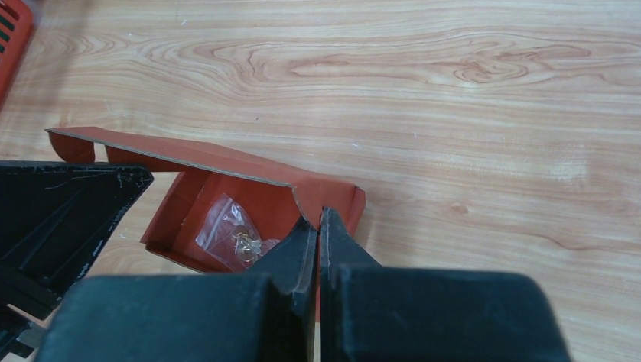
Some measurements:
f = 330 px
Q1. Verify: the spot at pixel (505, 119) has smaller depth from the camera than the spot at pixel (165, 81). Write 1 for yes and 0 for no.
A1. 1

Q2. Depth estimate for the spot at pixel (25, 98), please. A rough figure will do. Tell me briefly.
A2. I'd estimate 35 centimetres.

Q3. Quick one: the spot at pixel (561, 327) nearer the lens than the spot at pixel (461, 77)? Write 1 for yes and 0 for no.
A3. 1

Q4. Does the gap between the lens and the spot at pixel (610, 133) exceed 13 centimetres? Write 1 for yes and 0 for no.
A4. 1

